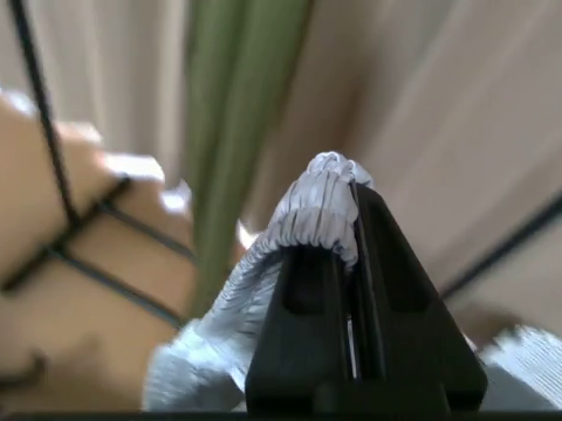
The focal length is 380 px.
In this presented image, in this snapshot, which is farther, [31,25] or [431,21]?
[31,25]

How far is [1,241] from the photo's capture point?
2.847ft

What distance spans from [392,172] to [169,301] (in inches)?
22.06

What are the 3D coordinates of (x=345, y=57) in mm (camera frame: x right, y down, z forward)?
(107, -247, 609)

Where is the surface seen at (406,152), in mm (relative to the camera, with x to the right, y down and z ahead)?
(244, -111, 713)

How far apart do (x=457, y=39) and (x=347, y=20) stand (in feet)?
0.542

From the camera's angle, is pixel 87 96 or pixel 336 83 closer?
pixel 336 83

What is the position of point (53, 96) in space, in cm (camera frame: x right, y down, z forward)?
(-53.7, -27.1, 94.6)

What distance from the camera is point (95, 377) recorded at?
0.760 meters

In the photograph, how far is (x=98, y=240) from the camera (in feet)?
2.994

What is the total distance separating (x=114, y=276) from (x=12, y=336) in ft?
0.670

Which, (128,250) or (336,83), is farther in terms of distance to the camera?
(128,250)

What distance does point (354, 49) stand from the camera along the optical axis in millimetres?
595

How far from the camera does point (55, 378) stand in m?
0.747

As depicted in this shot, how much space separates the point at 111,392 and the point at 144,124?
0.555m

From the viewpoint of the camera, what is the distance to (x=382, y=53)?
0.587 m

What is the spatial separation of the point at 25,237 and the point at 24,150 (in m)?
0.261

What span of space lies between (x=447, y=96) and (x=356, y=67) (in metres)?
0.158

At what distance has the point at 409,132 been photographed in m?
0.680

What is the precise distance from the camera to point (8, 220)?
89.8 centimetres

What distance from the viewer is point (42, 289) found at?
0.829 metres
